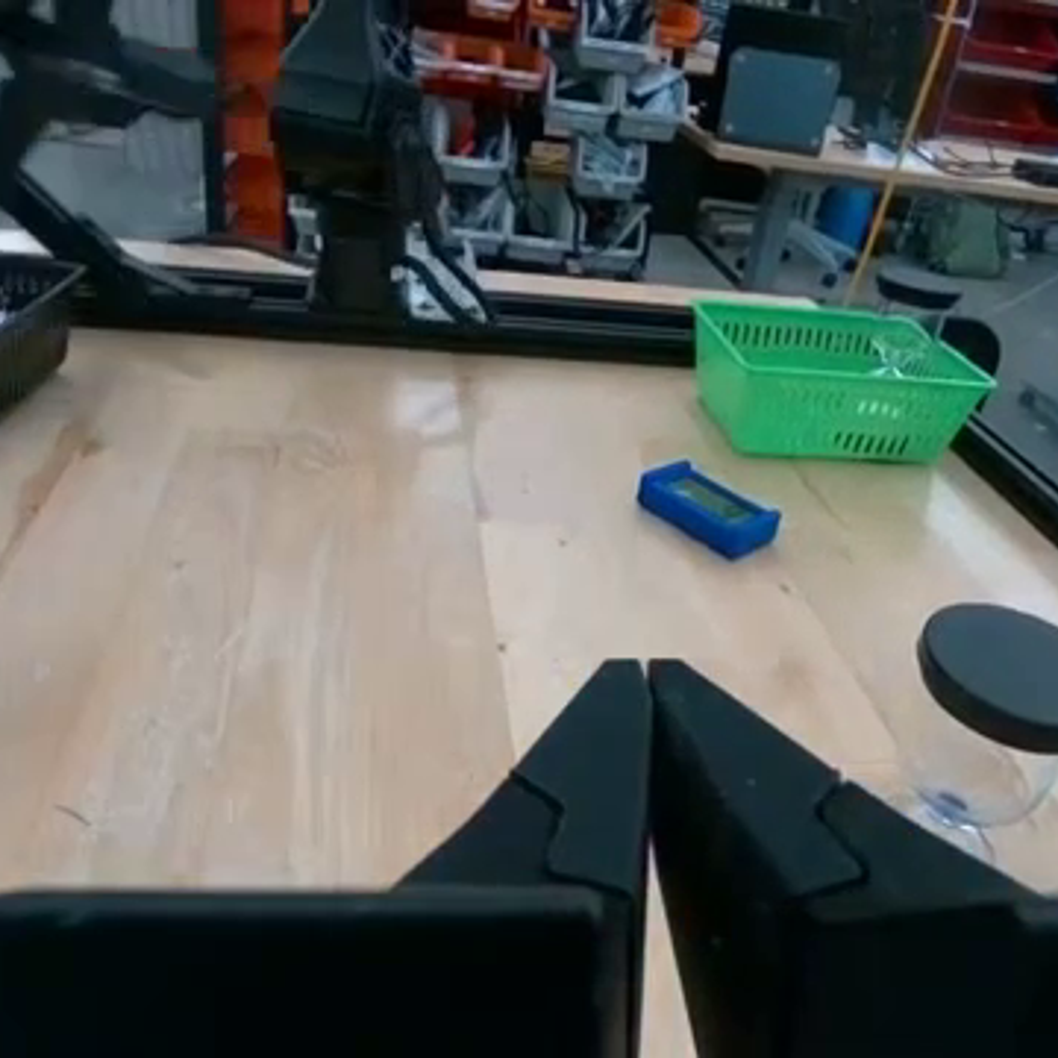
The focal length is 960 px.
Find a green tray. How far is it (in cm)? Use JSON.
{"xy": [844, 374], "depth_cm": 51.3}
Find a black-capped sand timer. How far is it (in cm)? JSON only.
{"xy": [1015, 715], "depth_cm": 21.2}
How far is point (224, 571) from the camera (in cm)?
38.4
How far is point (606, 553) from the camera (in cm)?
43.4
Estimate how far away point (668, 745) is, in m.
0.085
